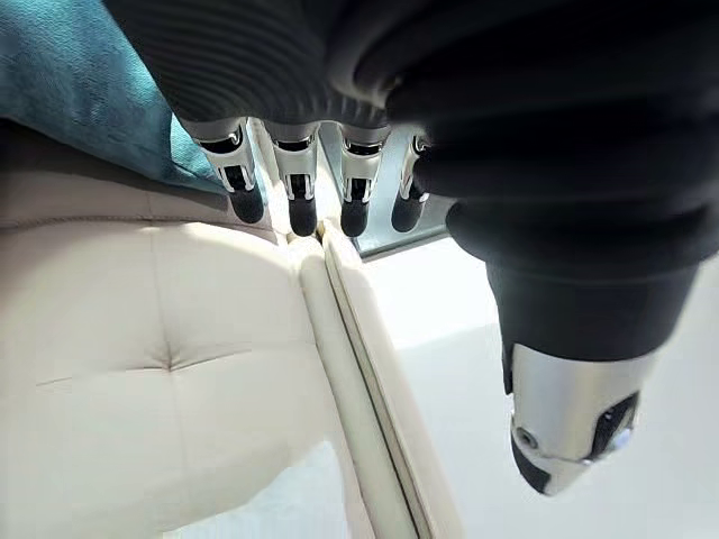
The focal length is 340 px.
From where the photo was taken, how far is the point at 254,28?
0.059 metres

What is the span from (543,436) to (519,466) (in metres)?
0.021

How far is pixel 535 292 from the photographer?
6.0cm

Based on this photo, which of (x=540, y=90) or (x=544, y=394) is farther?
(x=544, y=394)

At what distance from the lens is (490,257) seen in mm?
63

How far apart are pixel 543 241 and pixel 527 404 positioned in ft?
0.133

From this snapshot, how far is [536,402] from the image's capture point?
0.241 ft

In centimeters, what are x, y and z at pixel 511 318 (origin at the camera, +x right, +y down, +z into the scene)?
(2.8, 0.8, 6.7)

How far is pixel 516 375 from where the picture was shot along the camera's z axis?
0.075m

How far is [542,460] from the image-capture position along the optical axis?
0.263 ft

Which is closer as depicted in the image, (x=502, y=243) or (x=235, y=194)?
(x=502, y=243)

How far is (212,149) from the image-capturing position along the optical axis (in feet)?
0.419

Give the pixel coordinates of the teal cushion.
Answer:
(79,78)

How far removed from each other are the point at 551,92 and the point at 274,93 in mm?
58

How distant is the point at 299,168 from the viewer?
0.155 m

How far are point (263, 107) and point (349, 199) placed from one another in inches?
3.87

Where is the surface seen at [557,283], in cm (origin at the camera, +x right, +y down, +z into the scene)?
(3.1, 0.1, 5.7)

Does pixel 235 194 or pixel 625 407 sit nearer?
pixel 625 407
